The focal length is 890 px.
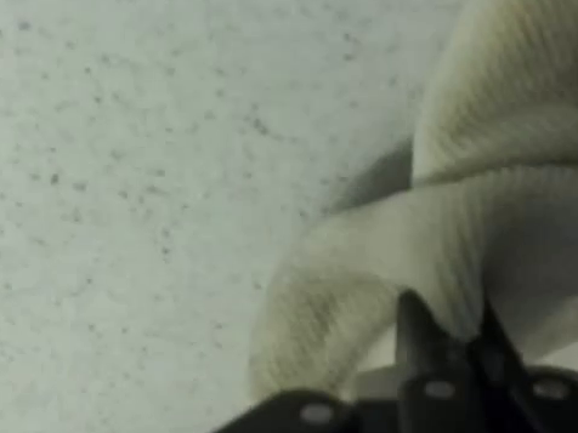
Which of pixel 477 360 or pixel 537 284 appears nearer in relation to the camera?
pixel 477 360

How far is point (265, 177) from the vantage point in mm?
196

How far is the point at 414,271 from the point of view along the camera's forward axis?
0.524 feet

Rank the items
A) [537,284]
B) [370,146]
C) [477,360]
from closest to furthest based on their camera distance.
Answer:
1. [477,360]
2. [537,284]
3. [370,146]

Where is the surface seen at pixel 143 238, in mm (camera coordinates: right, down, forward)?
(-35, 5, 213)

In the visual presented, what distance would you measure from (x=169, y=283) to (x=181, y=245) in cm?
1.5

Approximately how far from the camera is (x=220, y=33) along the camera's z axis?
0.169 meters

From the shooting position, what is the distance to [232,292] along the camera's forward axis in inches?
8.94

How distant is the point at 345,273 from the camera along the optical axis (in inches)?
7.17

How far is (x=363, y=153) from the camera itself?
189 mm

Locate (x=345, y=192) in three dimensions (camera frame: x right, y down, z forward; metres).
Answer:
(0.012, -0.005, 0.198)

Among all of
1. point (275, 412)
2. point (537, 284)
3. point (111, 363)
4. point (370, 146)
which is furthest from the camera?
point (111, 363)

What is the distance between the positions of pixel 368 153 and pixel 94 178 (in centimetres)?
6.2

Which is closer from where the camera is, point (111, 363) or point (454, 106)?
point (454, 106)

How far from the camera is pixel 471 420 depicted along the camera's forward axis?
4.70 inches

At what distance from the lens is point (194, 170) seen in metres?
0.196

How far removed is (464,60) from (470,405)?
6.4cm

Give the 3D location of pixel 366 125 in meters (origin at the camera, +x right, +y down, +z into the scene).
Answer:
(0.016, -0.019, 0.184)

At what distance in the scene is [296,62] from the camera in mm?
173

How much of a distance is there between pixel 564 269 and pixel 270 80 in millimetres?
67

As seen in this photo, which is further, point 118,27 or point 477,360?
point 118,27

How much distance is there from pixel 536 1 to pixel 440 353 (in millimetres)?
60
